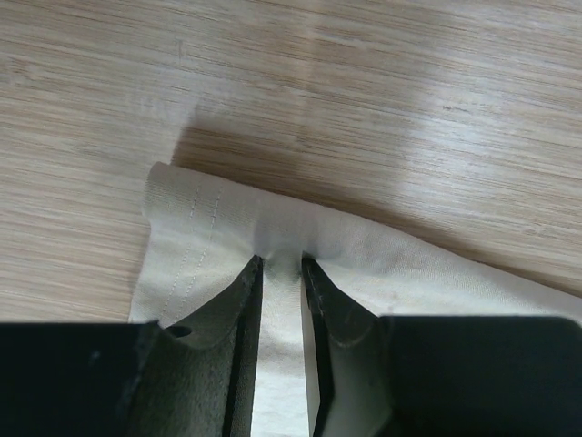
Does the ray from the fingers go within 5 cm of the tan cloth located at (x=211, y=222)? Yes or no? yes
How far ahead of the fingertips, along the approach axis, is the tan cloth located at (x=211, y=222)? around 0.7 cm
